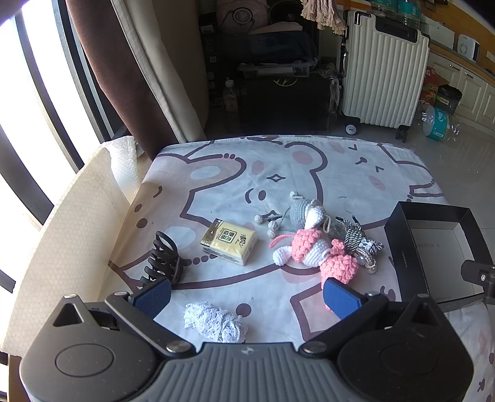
> How much jaw opening does the yellow tissue pack at 225,240 require?
~7.6 cm
> How far back from the lens is the black box at 432,239?
~33.2 cm
